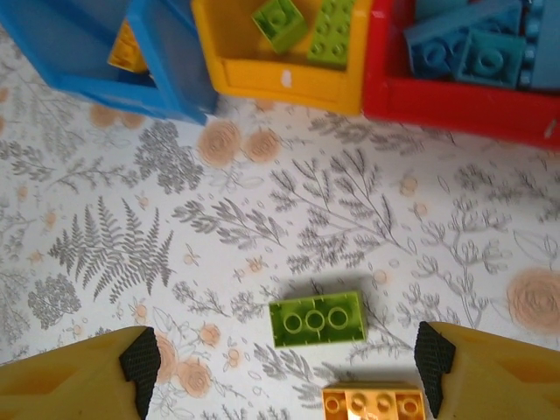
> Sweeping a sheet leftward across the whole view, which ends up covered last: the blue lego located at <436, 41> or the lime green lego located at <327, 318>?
the lime green lego
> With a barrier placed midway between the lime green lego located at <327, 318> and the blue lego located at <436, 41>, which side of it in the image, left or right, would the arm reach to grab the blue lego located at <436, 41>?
right
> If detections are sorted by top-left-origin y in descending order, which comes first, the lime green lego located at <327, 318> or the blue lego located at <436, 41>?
the lime green lego
